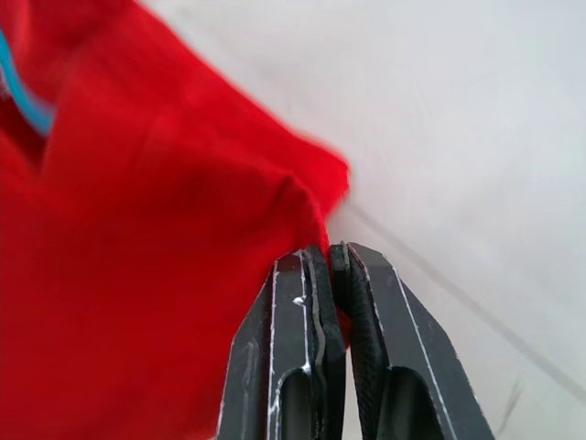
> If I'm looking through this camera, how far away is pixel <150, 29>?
Relative to the camera, pixel <150, 29> sits at a depth of 6.2 inches.
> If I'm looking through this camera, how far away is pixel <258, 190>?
Relative to the camera, pixel <258, 190> sits at a depth of 4.7 inches.
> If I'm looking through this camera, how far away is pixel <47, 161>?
Relative to the camera, pixel <47, 161> sits at a depth of 5.3 inches.
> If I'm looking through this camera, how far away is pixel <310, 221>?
Relative to the camera, pixel <310, 221> sits at a depth of 4.3 inches.
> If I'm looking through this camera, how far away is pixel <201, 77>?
Relative to the camera, pixel <201, 77> sits at a depth of 5.8 inches.
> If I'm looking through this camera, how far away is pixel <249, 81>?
Relative to the camera, pixel <249, 81> sits at a depth of 6.0 inches.
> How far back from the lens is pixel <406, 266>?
The picture puts pixel <406, 266> at a depth of 4.9 inches.
